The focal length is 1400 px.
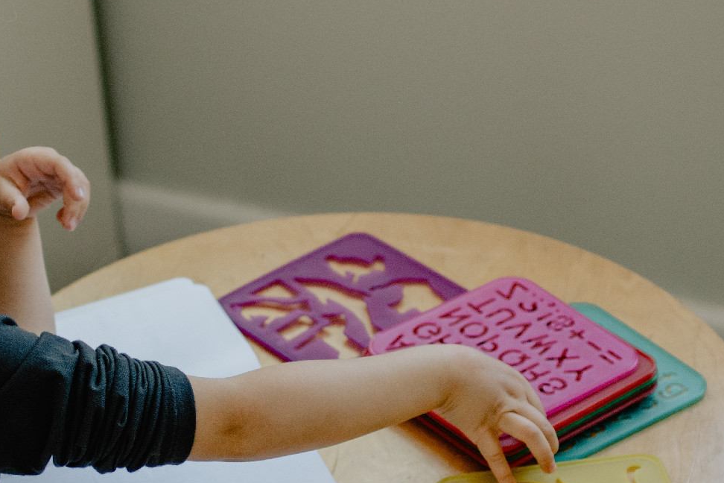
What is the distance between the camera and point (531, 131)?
6.28ft

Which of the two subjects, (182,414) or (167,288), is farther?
(167,288)

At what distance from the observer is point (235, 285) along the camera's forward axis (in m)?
1.21

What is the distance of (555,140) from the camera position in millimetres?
1906

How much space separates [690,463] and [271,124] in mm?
1155

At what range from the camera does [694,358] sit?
1.13 metres

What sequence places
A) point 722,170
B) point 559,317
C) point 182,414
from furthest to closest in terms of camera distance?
point 722,170 → point 559,317 → point 182,414

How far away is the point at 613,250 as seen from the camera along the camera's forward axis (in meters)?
1.96

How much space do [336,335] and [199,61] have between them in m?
1.00

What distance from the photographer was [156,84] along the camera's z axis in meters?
2.11

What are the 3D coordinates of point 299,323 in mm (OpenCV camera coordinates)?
(-52, 68, 1163)

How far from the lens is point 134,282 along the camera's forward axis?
1.22 m

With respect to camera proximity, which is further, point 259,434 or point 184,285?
point 184,285

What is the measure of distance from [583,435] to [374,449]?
0.50 feet

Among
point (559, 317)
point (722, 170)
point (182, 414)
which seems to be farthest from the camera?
point (722, 170)

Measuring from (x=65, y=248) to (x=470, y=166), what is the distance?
61cm

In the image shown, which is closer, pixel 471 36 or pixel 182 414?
pixel 182 414

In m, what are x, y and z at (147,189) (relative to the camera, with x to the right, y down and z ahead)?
(-0.34, -0.08, 2.20)

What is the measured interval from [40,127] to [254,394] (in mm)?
1130

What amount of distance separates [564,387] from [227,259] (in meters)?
0.35

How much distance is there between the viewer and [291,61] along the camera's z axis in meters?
2.00

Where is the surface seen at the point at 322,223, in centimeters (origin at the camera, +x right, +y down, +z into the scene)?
(-4, -2, 129)

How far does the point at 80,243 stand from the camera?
2.13m
